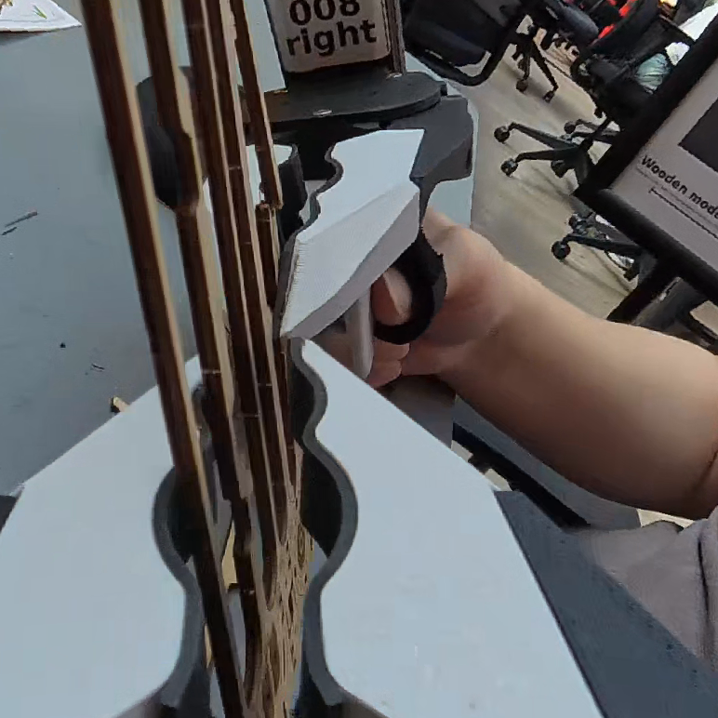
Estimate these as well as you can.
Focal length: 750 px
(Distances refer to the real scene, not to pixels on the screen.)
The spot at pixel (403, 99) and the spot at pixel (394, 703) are 8 inches apart.
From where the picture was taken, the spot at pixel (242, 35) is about 6 inches away.
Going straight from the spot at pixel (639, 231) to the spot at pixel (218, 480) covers 31 inches.
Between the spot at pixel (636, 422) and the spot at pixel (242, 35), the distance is 12 inches.
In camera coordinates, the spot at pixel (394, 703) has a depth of 3 inches.
